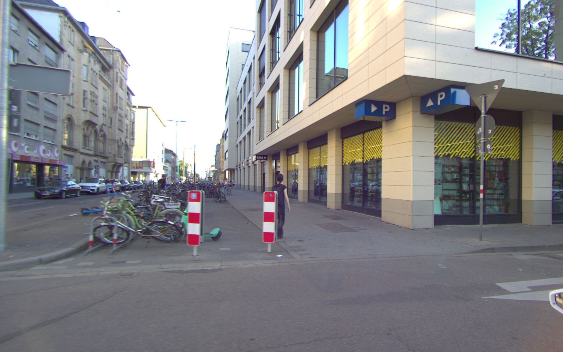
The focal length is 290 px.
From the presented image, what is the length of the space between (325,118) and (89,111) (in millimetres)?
41566

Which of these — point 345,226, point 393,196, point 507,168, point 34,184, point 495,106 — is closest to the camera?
point 345,226

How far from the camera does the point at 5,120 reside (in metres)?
5.10

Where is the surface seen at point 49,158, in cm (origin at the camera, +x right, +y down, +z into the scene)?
(-2570, -210, 3172)

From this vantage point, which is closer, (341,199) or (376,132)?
(376,132)

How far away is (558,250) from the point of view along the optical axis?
6602mm

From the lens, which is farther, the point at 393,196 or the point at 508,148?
the point at 508,148

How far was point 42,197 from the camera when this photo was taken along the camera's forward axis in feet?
74.4

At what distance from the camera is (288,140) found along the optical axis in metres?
19.1

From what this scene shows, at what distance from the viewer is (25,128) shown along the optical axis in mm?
28612

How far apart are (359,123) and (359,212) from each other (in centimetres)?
348

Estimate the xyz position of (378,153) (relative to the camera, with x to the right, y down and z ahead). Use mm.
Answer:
(3532, -868, 10787)

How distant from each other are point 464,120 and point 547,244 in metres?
4.23

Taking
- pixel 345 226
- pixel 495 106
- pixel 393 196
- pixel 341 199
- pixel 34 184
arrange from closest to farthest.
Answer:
1. pixel 345 226
2. pixel 393 196
3. pixel 495 106
4. pixel 341 199
5. pixel 34 184

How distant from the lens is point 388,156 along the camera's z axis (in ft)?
31.4

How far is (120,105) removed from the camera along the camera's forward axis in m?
56.1

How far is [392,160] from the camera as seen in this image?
9.34 metres

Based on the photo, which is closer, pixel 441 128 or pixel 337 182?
pixel 441 128

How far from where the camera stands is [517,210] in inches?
400

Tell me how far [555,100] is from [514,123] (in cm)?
133

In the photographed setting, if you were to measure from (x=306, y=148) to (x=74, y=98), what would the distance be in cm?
3723

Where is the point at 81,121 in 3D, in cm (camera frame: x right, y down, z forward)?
(-2782, -757, 3982)

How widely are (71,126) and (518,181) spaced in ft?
154
